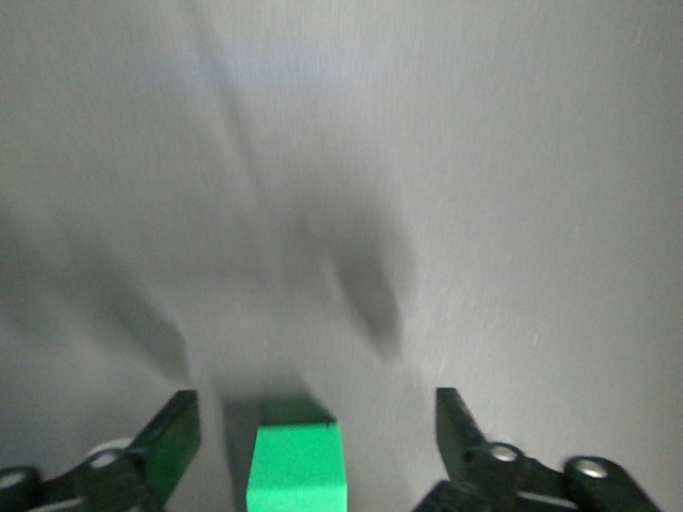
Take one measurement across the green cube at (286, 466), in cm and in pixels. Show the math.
Actual size ≈ 3.4 cm
Edges: (251, 466), (345, 466)
Size in pixels = 345 − 251 = 94 px
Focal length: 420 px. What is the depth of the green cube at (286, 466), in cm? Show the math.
Distance = focal length × actual size ÷ size in pixels = 420 × 3.4 ÷ 94 = 15.2 cm
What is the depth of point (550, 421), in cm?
18.8
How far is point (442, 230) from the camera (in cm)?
15.9
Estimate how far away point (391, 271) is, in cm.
16.1
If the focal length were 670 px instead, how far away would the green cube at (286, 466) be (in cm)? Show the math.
Distance = focal length × actual size ÷ size in pixels = 670 × 3.4 ÷ 94 = 24.2 cm
